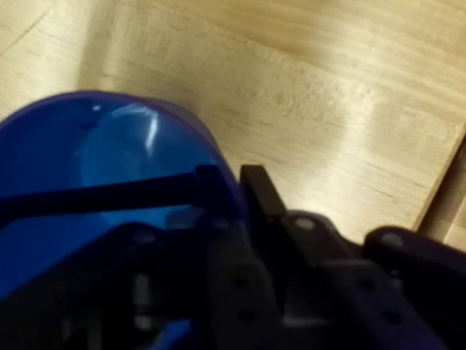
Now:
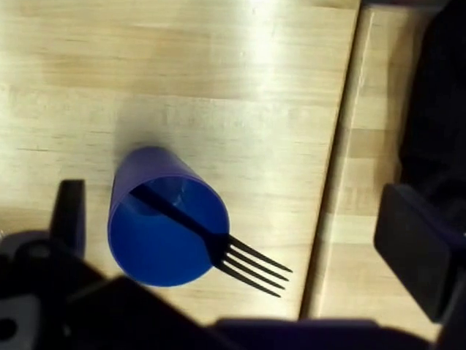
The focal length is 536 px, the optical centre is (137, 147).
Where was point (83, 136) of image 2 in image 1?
[24, 34]
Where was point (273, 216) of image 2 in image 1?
hidden
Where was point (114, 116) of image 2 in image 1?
[83, 17]
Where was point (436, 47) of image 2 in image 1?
out of view
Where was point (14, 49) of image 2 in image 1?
out of view
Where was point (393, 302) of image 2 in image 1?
out of view
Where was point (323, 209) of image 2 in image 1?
hidden
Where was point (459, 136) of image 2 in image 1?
out of view
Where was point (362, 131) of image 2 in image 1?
out of view
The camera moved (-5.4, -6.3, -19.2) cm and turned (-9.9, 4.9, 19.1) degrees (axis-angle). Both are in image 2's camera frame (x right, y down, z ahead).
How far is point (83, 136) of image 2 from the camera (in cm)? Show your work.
Same point in image 1: (24, 34)
Lens distortion: small
Corrected for the turn = (24, 34) rotated by (9.9, -4.9, -19.1) degrees = (-80, -14)
Shift in x = -80 - 83 = -163 px
Pixels from centre = -80 - 137 = -217 px
Depth = (focal length · move right - pixels from centre · move ahead) / shift = (536 · (-5.4) - (-217) · (-19.2)) / (-163) = (-2894.4 - 4166.4) / (-163) = -7060.8 / (-163) = 43.3 cm
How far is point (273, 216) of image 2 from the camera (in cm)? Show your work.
Same point in image 1: hidden, so can't triangulate
Depth by eye ≈ 46.5 cm
